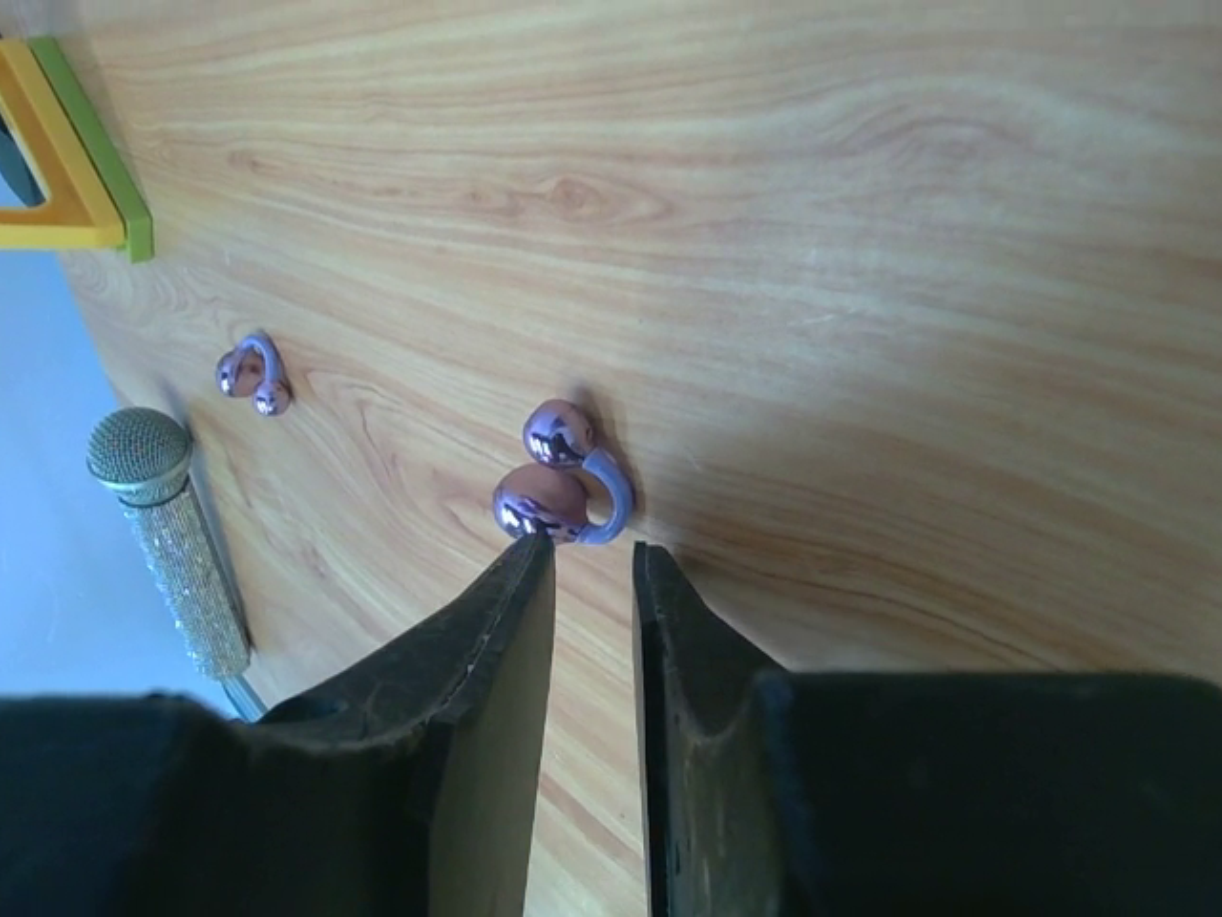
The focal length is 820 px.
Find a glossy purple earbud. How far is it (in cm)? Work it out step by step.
Position in the image: (252, 363)
Endpoints: (235, 349), (277, 413)
Size in the image = √((277 - 235)² + (413 - 349)²) = 77 px
True size ≈ 2.7 cm
Depth = focal length · true size / size in the image = 820 · 2.7 / 77 = 28.8 cm
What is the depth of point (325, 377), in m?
0.256
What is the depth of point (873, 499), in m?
0.110
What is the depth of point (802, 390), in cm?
11.2
